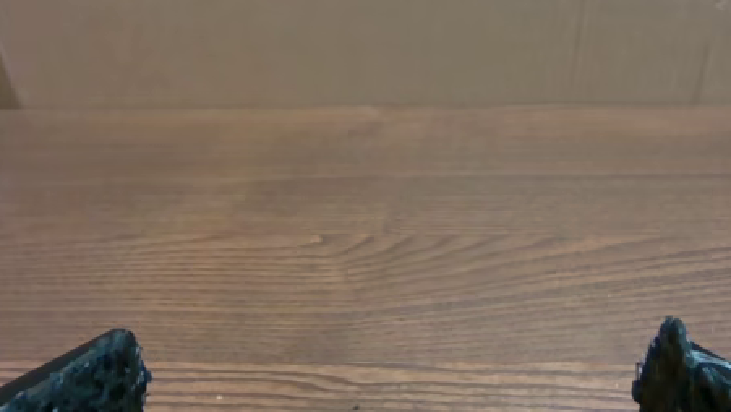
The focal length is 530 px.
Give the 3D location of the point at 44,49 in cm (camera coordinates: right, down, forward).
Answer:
(-37.8, -18.6, 63.4)

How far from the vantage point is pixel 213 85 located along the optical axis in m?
0.634

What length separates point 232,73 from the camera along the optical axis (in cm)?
62.4

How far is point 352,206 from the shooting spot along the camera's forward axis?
443 mm

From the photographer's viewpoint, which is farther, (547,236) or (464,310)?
(547,236)

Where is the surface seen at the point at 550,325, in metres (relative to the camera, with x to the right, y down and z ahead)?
(0.114, 0.073, 0.320)

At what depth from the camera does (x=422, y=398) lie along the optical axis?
11.26 inches

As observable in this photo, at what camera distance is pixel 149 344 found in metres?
0.332

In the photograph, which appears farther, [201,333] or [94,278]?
[94,278]

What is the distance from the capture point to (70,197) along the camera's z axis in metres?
0.486

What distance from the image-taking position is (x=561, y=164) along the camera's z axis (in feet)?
1.575

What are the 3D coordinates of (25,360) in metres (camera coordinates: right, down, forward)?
(-0.200, 0.091, 0.329)

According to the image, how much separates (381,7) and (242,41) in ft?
0.542

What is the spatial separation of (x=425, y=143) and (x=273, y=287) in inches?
9.36

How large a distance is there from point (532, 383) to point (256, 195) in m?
0.279

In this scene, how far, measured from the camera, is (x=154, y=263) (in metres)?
0.398

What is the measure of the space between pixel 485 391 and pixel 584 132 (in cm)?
34.3

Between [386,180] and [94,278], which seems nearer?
[94,278]

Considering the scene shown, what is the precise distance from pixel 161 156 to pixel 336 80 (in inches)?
8.23

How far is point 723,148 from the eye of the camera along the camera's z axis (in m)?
0.484

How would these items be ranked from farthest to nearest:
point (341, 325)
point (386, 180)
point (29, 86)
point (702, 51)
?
point (29, 86)
point (702, 51)
point (386, 180)
point (341, 325)

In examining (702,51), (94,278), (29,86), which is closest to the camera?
(94,278)

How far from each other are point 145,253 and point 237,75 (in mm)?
288
